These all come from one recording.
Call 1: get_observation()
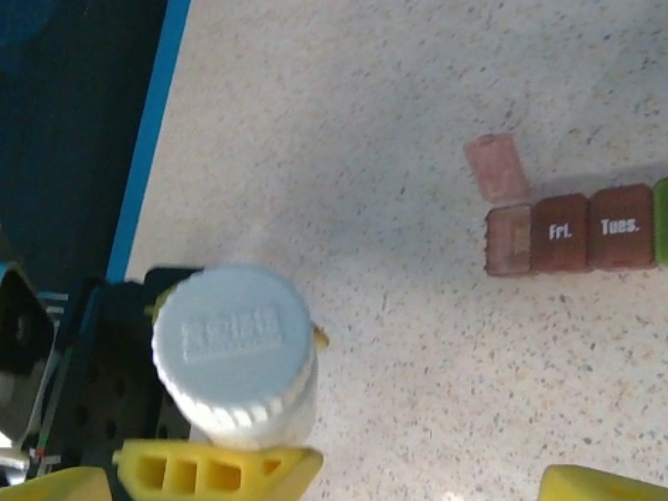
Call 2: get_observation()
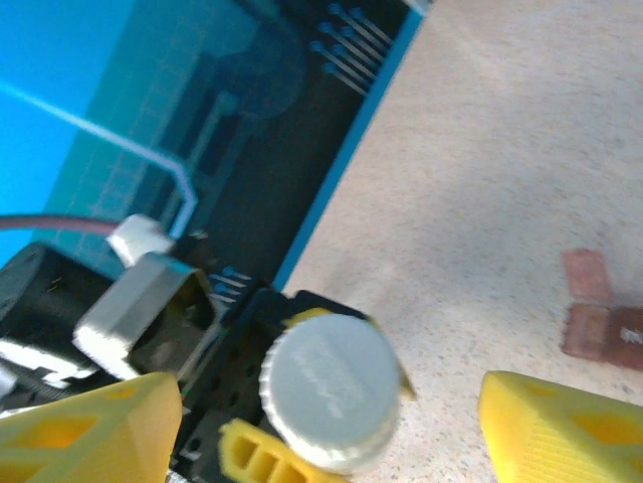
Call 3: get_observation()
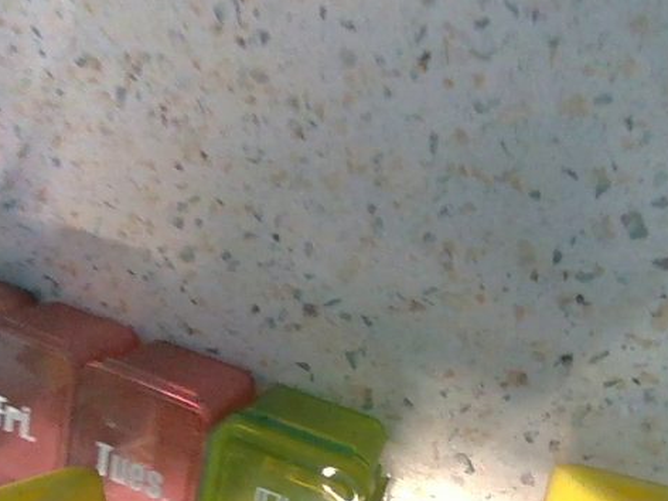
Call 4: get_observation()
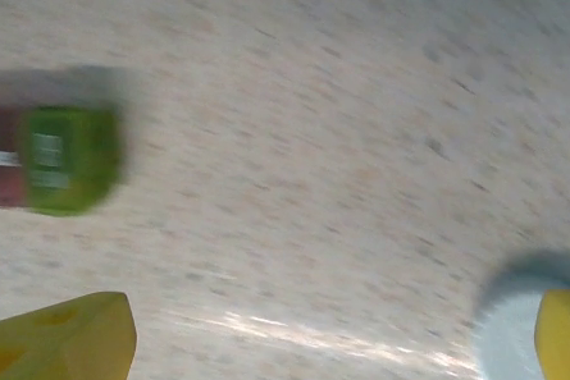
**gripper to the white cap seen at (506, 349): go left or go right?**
right

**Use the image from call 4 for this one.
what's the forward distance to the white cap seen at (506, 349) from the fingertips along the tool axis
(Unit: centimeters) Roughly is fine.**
5 centimetres

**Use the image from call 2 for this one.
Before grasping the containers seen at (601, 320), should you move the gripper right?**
yes

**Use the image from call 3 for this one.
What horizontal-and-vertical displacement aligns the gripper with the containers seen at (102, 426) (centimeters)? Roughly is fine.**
4 centimetres to the left, 0 centimetres up

